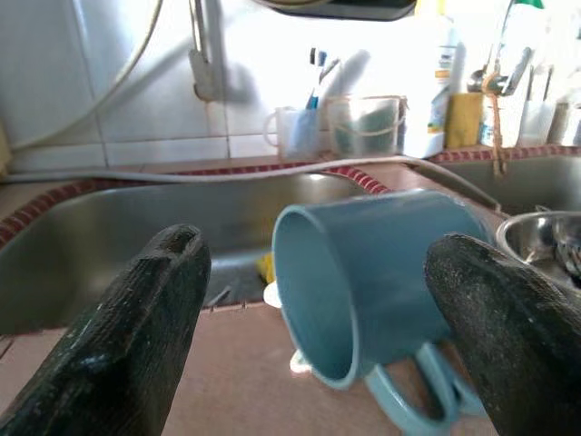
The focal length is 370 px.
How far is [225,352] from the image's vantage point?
193mm

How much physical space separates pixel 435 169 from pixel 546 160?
0.23 meters

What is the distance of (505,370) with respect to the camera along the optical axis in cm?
6.9

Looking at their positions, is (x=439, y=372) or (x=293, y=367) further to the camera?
(x=293, y=367)

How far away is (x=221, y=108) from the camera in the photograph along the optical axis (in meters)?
0.58

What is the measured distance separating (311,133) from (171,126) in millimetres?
220

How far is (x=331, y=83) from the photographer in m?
0.60

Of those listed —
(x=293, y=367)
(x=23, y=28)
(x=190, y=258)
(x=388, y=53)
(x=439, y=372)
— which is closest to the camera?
(x=190, y=258)

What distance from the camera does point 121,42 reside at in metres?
0.51

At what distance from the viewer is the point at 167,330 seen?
2.82 inches

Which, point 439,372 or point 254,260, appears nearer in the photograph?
point 439,372

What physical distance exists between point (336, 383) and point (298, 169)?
400mm

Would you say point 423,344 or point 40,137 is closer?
point 423,344

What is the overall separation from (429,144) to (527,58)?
20.4 centimetres

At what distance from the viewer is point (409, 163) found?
0.56 meters

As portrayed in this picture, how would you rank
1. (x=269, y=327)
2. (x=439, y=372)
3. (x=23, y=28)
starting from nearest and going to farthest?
(x=439, y=372)
(x=269, y=327)
(x=23, y=28)

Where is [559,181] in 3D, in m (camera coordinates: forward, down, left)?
(0.658, -0.065, -0.478)

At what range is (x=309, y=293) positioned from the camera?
0.670 ft

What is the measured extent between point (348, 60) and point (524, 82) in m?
0.29

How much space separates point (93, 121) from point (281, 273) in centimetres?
48.0

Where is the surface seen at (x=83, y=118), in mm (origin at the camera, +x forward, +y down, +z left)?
(526, -143, 308)

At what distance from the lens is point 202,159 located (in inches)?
23.46

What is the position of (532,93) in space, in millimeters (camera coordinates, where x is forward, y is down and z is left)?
(619, -211, -403)
